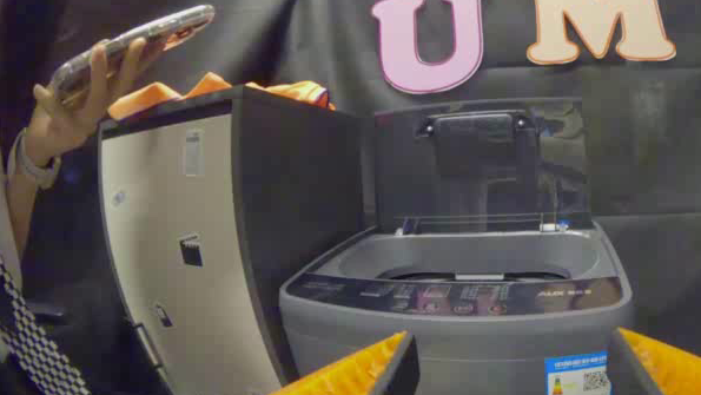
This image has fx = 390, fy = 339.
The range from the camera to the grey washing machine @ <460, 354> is two hundred ninety-seven millimetres.
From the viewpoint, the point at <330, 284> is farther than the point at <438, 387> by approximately one hundred sixteen millimetres.
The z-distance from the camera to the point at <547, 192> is four hundred ninety-three millimetres.
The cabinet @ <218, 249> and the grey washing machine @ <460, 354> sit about two hundred eighty-two millimetres from each other.
